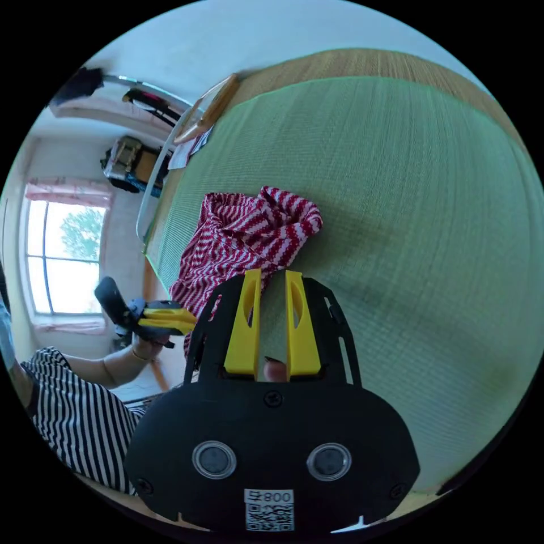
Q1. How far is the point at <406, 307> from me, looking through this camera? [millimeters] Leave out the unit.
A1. 166

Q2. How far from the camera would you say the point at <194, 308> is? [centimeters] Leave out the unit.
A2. 39.6

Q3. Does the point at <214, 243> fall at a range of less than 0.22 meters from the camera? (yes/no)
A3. no

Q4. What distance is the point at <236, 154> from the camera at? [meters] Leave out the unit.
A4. 0.385

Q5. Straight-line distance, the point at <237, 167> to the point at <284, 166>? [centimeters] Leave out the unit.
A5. 17.3

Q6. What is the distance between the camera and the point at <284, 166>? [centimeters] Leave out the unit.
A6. 28.5

